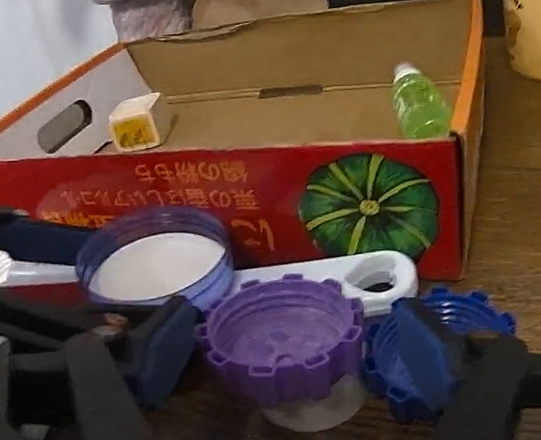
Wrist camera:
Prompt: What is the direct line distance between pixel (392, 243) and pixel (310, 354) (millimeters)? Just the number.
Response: 82

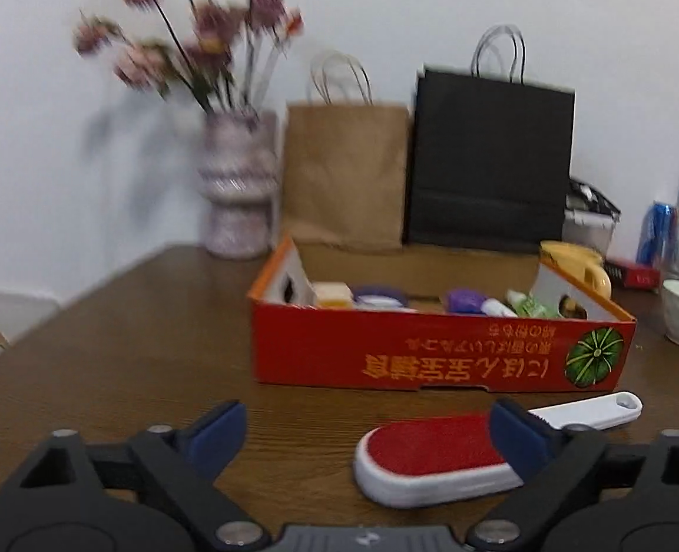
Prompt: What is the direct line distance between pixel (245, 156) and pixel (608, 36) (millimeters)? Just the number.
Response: 706

